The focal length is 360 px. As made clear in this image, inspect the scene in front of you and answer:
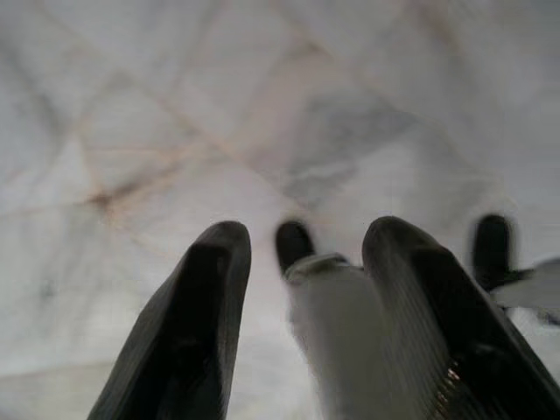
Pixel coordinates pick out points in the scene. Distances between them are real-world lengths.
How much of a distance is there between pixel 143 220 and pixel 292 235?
0.288 metres

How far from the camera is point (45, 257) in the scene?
695 millimetres

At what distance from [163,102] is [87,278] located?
372 millimetres

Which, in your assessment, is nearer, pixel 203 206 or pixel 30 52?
pixel 203 206

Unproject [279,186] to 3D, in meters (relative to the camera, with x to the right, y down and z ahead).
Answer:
(-0.007, -0.043, 0.662)

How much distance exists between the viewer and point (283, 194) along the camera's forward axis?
663 millimetres

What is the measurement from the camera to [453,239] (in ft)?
2.159

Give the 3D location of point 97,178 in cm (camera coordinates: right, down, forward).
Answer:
(-35.8, -6.2, 68.2)

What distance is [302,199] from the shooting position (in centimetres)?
66.2

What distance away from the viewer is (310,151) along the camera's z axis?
0.658 meters

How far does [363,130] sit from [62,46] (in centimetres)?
69.2

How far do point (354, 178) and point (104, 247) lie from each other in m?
0.496

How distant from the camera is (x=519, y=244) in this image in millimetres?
653

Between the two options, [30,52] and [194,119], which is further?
[30,52]

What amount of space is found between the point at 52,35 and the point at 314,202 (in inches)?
28.28

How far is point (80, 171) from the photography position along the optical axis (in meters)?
0.686

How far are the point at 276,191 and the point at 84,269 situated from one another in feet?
1.326

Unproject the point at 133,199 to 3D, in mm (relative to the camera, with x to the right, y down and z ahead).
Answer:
(-286, -20, 677)

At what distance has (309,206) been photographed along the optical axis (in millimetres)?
662

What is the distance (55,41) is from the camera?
0.801 m
